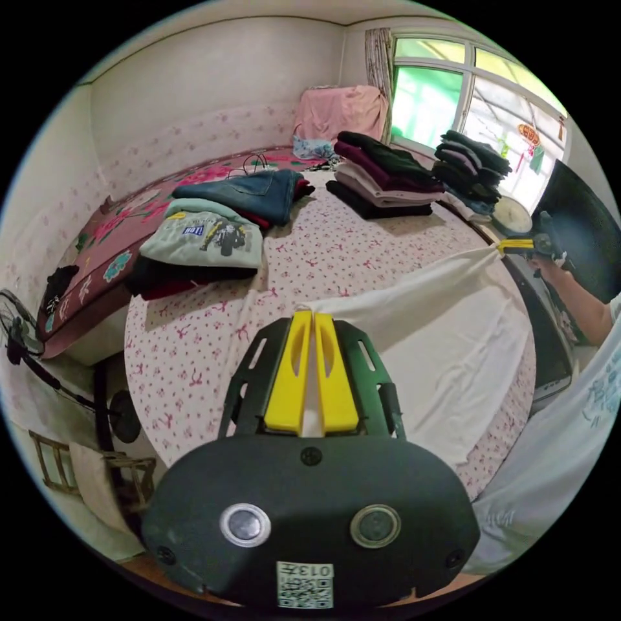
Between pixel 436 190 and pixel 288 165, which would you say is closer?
pixel 436 190

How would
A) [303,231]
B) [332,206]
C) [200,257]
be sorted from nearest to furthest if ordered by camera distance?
1. [200,257]
2. [303,231]
3. [332,206]

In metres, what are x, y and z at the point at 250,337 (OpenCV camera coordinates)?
(-0.102, 0.037, 0.282)

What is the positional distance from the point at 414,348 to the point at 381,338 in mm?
63

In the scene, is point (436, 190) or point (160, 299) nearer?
point (160, 299)

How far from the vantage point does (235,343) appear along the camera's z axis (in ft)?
0.88

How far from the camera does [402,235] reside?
18.19 inches

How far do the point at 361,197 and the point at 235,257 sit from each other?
0.44m

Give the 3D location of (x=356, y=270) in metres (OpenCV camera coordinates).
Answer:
(0.092, -0.094, 0.372)

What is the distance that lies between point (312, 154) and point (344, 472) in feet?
5.70

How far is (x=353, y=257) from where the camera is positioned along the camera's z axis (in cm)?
39.2

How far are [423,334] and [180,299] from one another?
480 mm

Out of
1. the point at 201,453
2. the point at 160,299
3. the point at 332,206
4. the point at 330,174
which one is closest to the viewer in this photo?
the point at 201,453

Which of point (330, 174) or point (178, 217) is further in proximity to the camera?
point (330, 174)

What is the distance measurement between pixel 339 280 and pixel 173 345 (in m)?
0.34

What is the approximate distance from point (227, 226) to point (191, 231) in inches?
2.68

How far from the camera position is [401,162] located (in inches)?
14.39

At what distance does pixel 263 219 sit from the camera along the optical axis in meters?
0.39

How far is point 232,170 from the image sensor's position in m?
0.98

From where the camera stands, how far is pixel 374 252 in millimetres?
407

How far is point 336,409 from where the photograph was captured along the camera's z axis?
0.06 metres

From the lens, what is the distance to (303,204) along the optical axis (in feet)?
1.71

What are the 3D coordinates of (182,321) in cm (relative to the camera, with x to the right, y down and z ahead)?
(-24.8, 1.2, 29.1)
